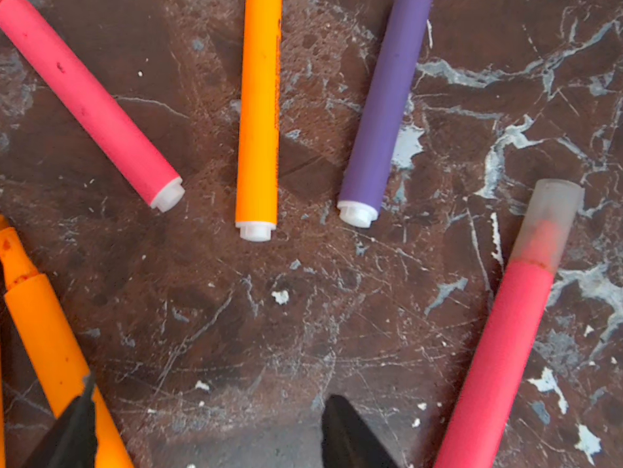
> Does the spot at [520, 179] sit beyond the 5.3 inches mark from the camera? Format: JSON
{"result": true}
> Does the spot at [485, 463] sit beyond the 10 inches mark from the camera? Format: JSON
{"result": false}
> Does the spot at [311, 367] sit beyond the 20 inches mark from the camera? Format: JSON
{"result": false}
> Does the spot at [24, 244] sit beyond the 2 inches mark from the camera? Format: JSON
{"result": true}
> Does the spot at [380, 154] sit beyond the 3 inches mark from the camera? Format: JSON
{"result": true}
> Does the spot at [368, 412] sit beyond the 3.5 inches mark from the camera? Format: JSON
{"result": true}
